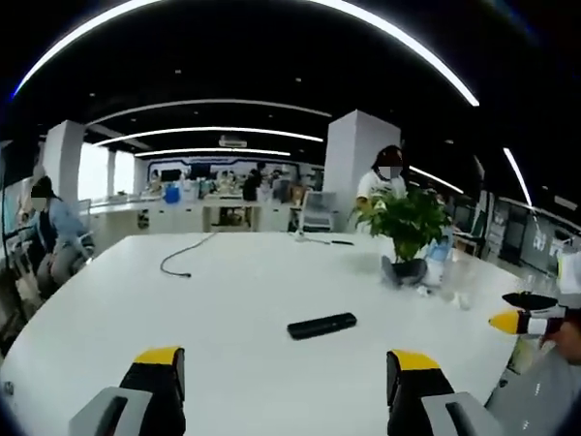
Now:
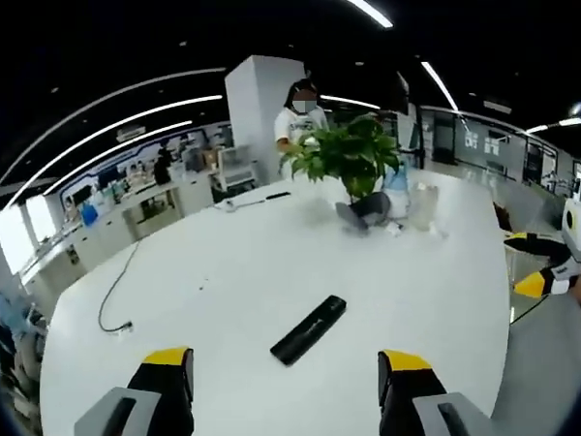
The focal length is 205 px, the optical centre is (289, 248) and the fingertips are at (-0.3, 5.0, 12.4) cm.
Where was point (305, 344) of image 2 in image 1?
[316, 332]
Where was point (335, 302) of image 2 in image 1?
[350, 318]
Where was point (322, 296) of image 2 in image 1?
[343, 313]
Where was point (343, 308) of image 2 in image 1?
[353, 323]
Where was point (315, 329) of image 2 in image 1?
[328, 327]
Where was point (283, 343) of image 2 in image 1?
[299, 326]
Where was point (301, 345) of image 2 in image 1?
[313, 332]
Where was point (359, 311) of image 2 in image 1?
[365, 330]
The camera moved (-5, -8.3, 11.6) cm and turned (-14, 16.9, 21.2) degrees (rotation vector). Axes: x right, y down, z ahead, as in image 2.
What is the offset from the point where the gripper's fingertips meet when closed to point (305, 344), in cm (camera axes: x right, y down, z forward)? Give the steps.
In image 1: (316, 332)
Lens distortion: small
Without the rotation = (316, 332) rotated by (14, -16.9, -21.2) degrees = (274, 275)
Parallax in y = 275 - 344 = -69 px
Pixels from centre = 275 - 248 = 27 px
Depth = (focal length · move down - pixels from centre · move ahead) / parallax = (205 · (-8.3) - 27 · 11.6) / (-69) = (-1701.5 - 313.2) / (-69) = -2014.7 / (-69) = 29.2 cm
Right of the camera ≈ 2.6 cm
Down from the camera ≈ 14.8 cm
From the fingertips = (right, down, depth) - fingertips = (2.6, 14.8, 29.2) - (-0.3, 5.0, 12.4) = (2.9, 9.8, 16.8) cm
Between the fingers? no
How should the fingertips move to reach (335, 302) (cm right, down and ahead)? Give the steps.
In image 1: (350, 318)
Lens distortion: small
Without the rotation = (350, 318) rotated by (14, -16.9, -21.2) degrees = (298, 251)
Parallax in y = 251 - 302 = -51 px
Pixels from centre = 251 - 248 = 3 px
Depth = (focal length · move down - pixels from centre · move ahead) / parallax = (205 · (-8.3) - 3 · 11.6) / (-51) = (-1701.5 - 34.8) / (-51) = -1736.3 / (-51) = 34.0 cm
Right of the camera ≈ 8.0 cm
Down from the camera ≈ 9.3 cm
From the fingertips = (right, down, depth) - fingertips = (8.0, 9.3, 34.0) - (-0.3, 5.0, 12.4) = (8.3, 4.3, 21.6) cm
Between the fingers? no
